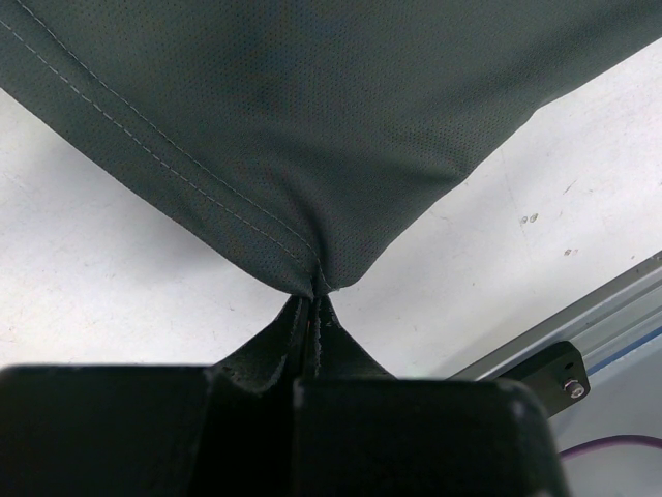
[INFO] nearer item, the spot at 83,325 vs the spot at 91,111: the spot at 91,111
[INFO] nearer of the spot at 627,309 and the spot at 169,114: the spot at 169,114
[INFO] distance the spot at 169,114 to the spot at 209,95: 1.4cm
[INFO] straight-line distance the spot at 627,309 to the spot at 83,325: 30.7cm
